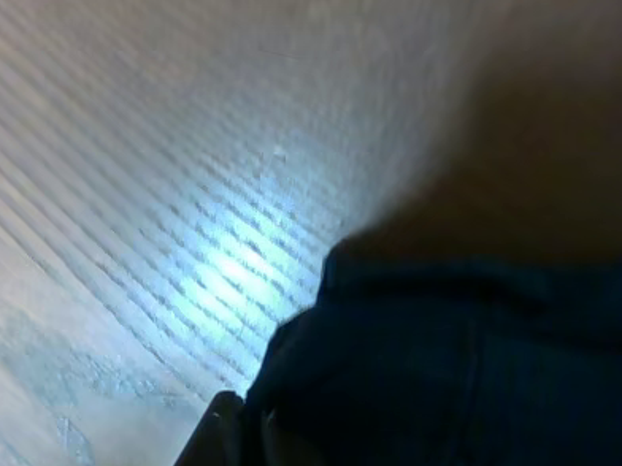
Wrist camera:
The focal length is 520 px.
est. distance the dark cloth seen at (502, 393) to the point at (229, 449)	98 millimetres.
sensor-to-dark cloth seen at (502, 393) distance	146 millimetres.
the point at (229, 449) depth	71 millimetres.
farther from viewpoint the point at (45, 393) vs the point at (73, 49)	The point at (45, 393).
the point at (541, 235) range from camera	136 millimetres.
